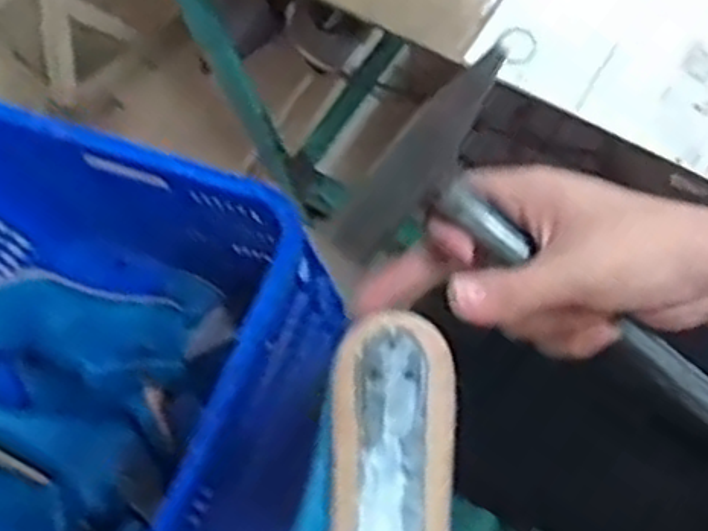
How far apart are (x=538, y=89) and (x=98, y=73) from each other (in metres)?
1.146

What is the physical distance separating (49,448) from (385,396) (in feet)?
2.629

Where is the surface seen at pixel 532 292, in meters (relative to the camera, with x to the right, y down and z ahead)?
(0.076, 0.012, 0.398)

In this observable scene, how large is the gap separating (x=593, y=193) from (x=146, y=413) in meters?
0.777

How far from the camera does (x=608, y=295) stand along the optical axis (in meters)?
0.415

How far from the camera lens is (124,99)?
167.7 cm

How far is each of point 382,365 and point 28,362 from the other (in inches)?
33.22

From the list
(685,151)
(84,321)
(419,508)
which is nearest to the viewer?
(419,508)

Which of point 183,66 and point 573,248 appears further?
point 183,66

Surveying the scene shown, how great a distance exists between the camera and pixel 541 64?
0.696 metres

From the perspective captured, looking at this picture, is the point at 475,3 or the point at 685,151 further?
the point at 475,3

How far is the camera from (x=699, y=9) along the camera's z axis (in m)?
0.685

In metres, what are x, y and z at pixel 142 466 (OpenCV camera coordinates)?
(-0.223, 0.219, 1.102)

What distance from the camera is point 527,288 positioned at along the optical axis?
0.398m

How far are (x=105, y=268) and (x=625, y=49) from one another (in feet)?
2.392

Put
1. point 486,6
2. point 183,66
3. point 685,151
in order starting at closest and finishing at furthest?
1. point 685,151
2. point 486,6
3. point 183,66

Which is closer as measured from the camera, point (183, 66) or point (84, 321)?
point (84, 321)

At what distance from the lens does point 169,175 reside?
923mm

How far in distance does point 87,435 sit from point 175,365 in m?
0.135

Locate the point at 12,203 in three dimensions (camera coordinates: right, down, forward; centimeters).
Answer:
(-36.2, -6.8, 112.3)

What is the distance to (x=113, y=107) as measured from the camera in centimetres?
167.6

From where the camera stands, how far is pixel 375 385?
40.1cm

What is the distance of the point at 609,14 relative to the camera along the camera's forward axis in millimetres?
700
